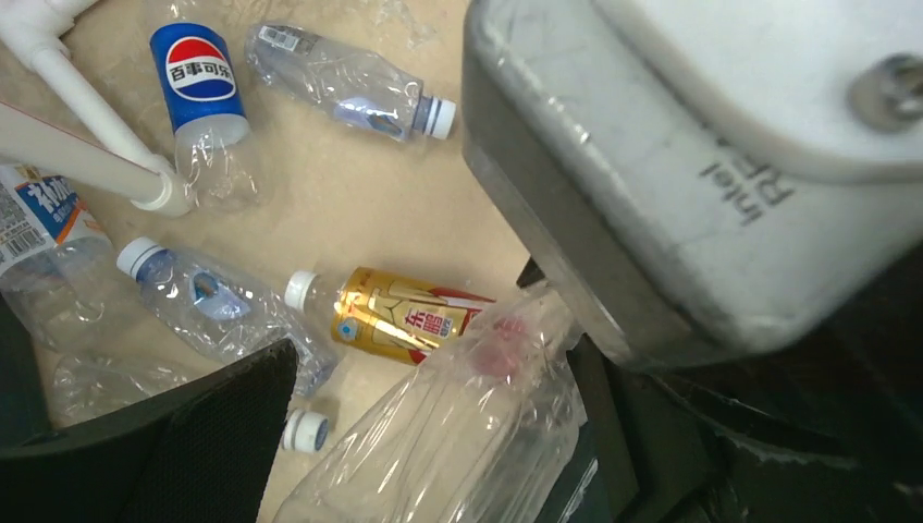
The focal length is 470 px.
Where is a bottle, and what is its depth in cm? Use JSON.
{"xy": [334, 75], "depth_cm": 37.7}
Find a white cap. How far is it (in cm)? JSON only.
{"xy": [306, 424], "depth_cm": 35.7}
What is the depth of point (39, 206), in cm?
33.5
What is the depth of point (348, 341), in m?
0.347
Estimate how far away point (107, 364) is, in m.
0.355
